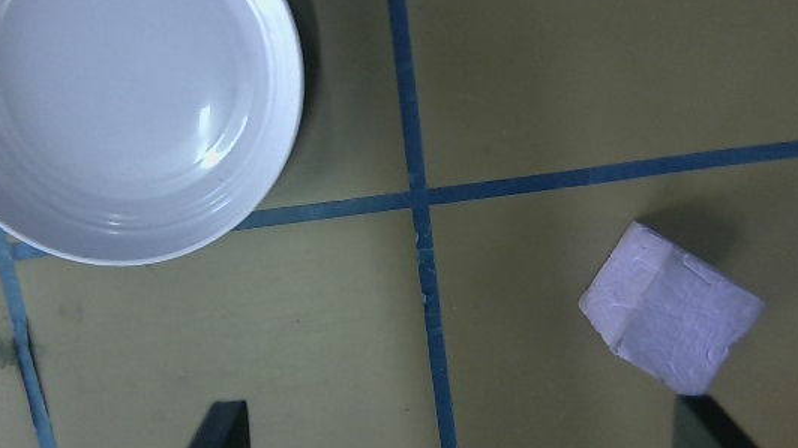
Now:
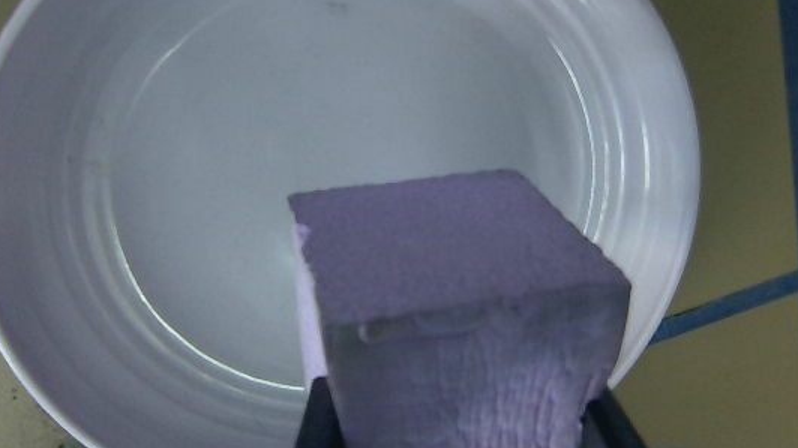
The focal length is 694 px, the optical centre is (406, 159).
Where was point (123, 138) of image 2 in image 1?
[12, 7]
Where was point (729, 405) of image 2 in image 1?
[362, 283]
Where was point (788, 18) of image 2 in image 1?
[395, 24]
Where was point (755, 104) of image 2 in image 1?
[375, 72]
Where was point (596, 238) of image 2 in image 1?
[263, 127]
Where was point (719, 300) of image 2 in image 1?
[354, 199]
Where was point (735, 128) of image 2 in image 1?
[363, 84]
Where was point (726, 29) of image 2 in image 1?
[357, 22]
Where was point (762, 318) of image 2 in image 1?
[384, 221]
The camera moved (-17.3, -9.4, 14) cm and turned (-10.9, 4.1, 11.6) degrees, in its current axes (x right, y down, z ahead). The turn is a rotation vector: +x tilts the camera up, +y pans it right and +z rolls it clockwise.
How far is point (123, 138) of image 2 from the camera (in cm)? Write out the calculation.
In image 1: (12, 7)
Lens distortion: small
With the camera's turn undone = (12, 7) rotated by (10.9, -4.1, -11.6) degrees = (-119, -50)
Parallax in x = -119 - 123 = -242 px
Pixels from centre = -119 - 406 = -525 px
Depth = (focal length * move right - pixels from centre * move ahead) / parallax = (694 * (-17.3) - (-525) * 14) / (-242) = (-12006.2 - (-7350)) / (-242) = -4656.2 / (-242) = 19.2 cm
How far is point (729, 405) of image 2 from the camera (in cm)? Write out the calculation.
In image 1: (362, 283)
Lens distortion: small
With the camera's turn undone = (362, 283) rotated by (10.9, -4.1, -11.6) degrees = (326, 162)
Parallax in x = 326 - 729 = -403 px
Pixels from centre = 326 - 406 = -80 px
Depth = (focal length * move right - pixels from centre * move ahead) / parallax = (694 * (-17.3) - (-80) * 14) / (-403) = (-12006.2 - (-1120)) / (-403) = -10886.2 / (-403) = 27.0 cm
